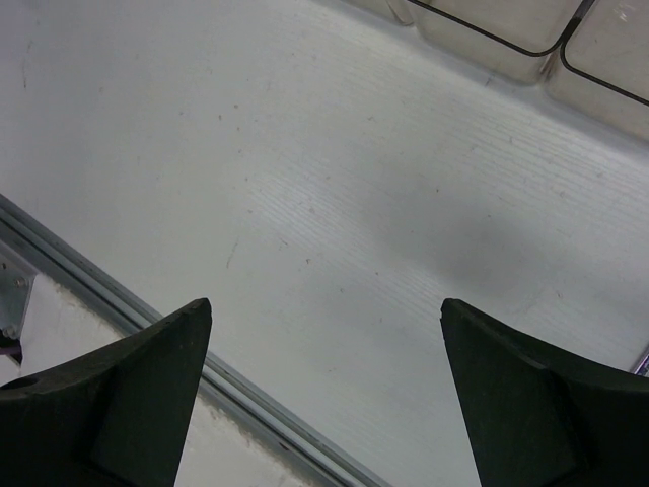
the surface at column 177, row 128 vs the surface at column 618, row 166 nearer: the surface at column 618, row 166
the surface at column 194, row 326 depth: 13.0 cm
distance from camera to the surface at column 628, row 304: 21.5 cm
